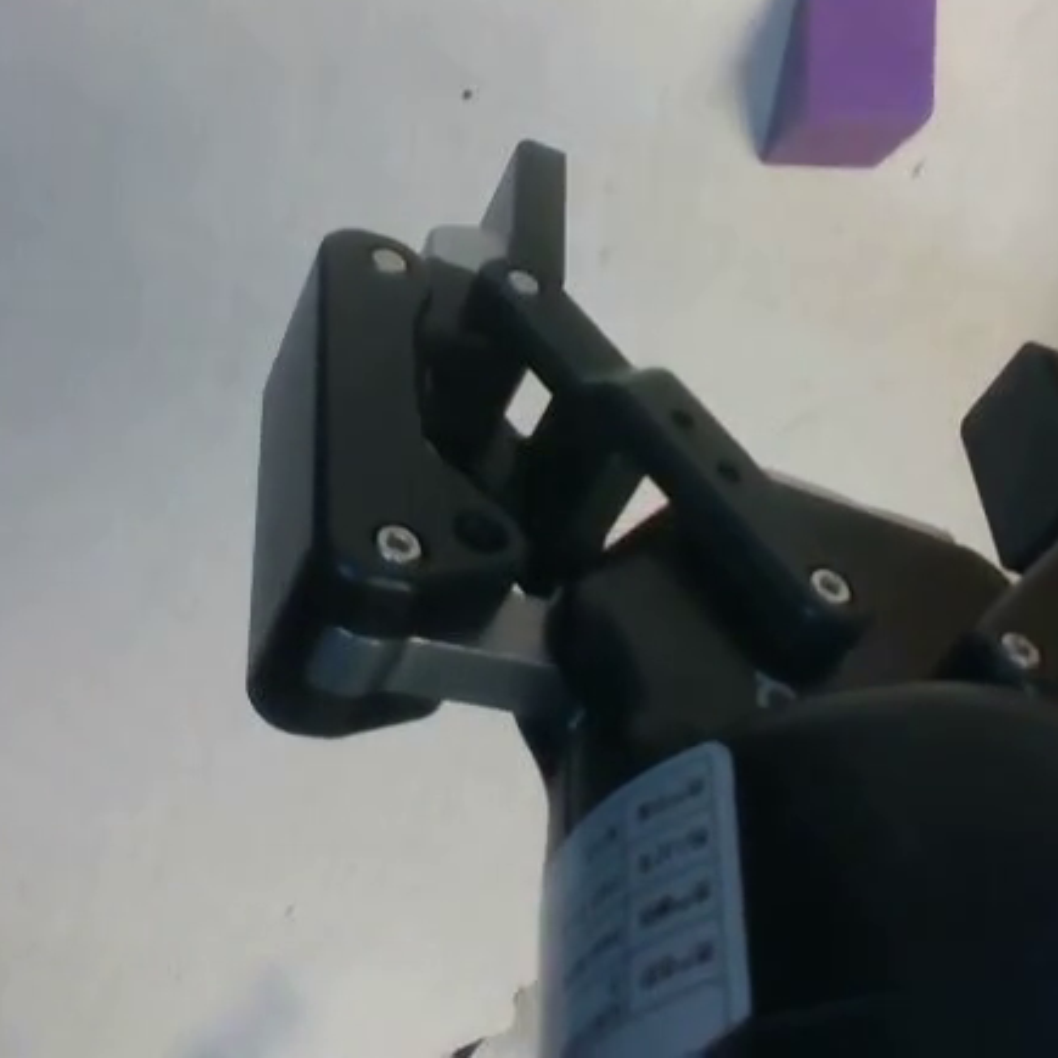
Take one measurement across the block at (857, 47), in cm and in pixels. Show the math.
True size ≈ 3.3 cm
Edge pixels: (788, 42), (936, 54)
Apparent size = √((936 - 788)² + (54 - 42)²) = 148 px
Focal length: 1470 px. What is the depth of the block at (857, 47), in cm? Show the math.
Depth = focal length × true size / apparent size = 1470 × 3.3 / 148 = 32.8 cm
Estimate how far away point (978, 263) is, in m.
0.394
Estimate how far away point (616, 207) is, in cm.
37.5
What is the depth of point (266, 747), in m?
0.508
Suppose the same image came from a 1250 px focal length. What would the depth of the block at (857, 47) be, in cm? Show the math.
Depth = focal length × true size / apparent size = 1250 × 3.3 / 148 = 27.9 cm
